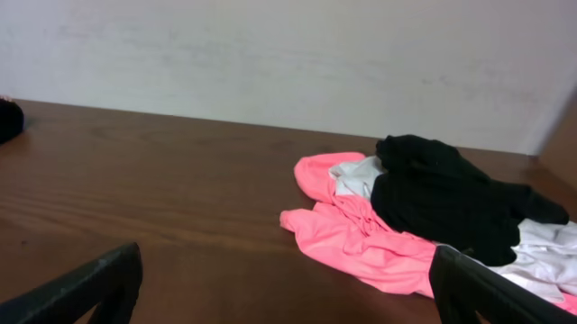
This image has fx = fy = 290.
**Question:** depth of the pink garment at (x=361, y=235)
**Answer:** That's 326 mm.

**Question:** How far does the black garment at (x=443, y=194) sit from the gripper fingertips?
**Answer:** 287 mm, roughly.

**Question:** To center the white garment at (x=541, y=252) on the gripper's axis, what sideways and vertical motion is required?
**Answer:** Move 256 mm to the right and 134 mm down.

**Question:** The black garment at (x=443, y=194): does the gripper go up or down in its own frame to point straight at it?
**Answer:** In the gripper frame, pointing straight at the black garment at (x=443, y=194) requires the gripper to move down.

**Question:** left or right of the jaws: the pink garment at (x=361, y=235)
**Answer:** From what I can see, right.

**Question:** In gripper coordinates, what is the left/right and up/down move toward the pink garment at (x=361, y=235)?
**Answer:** The in-plane displacement from the gripper axis to the pink garment at (x=361, y=235) amounts to 84 mm to the right and 140 mm down.

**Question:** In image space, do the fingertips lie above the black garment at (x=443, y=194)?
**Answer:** No.

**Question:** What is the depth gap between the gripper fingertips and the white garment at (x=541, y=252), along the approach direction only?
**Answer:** Approx. 157 mm.

